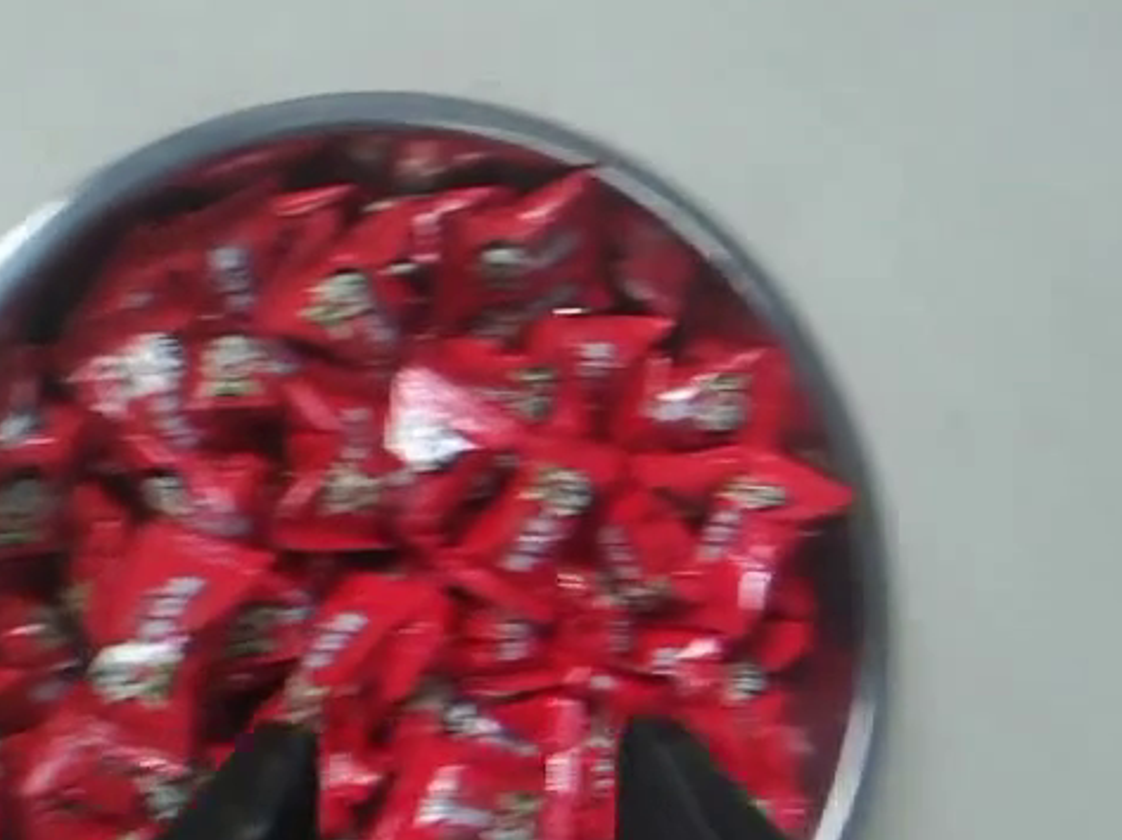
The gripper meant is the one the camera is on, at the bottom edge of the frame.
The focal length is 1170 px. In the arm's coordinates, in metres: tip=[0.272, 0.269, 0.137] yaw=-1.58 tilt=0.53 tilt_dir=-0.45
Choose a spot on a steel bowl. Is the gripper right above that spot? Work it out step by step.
Steel bowl: at (24, 276)
Where the gripper would land: (295, 708)
Error right in the image: about -0.061 m
Error up in the image: about 0.088 m
Image right, in the arm's axes = (cos(yaw), sin(yaw)) = (cos(-1.58), sin(-1.58)) = (-0.009, -1.000)
Image up, in the arm's axes = (-sin(yaw), cos(yaw)) = (1.000, -0.009)
Move = error right * image right + error up * image up = -0.061 * (-0.009, -1.000) + 0.088 * (1.000, -0.009) = (0.089, 0.060) m
Goal = tip + move = (0.272, 0.269) + (0.089, 0.060) = (0.361, 0.329) m
Distance to move = sqrt(0.089^2 + 0.060^2) = 0.107 m
Lined up (within 0.02 m)? 0.107 >= 0.02, so no
